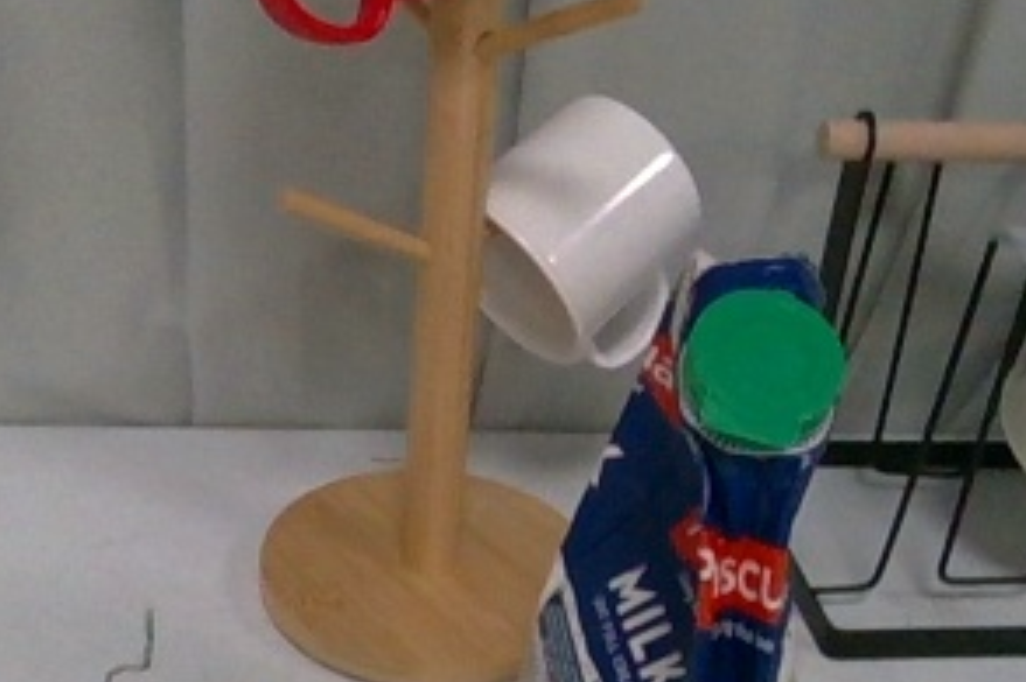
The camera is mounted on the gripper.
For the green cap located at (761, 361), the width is 2.9 centimeters.
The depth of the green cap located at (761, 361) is 26.9 centimeters.
